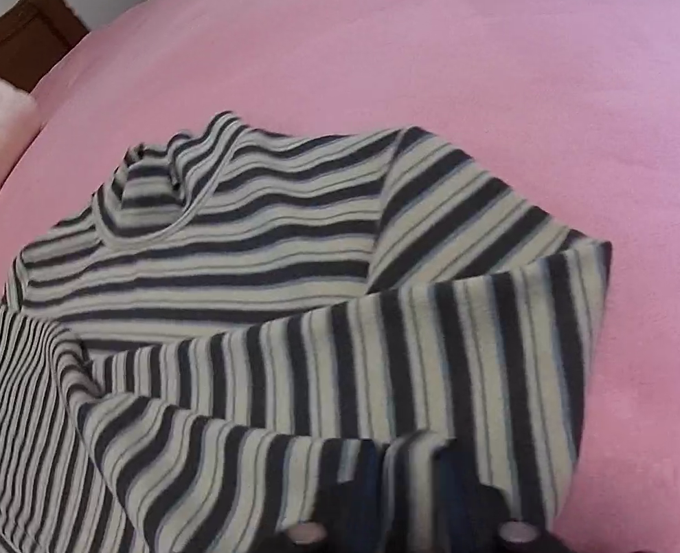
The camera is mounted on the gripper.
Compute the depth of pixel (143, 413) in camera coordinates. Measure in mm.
160 mm or so.
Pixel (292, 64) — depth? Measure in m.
About 0.304 m from the camera.
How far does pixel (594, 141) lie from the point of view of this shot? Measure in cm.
Pixel (594, 141) sits about 15.5 cm away.
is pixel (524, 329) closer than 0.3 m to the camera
yes
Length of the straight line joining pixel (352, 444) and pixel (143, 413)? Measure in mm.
About 98 mm.
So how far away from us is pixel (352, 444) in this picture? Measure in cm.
Looks like 12.0 cm.
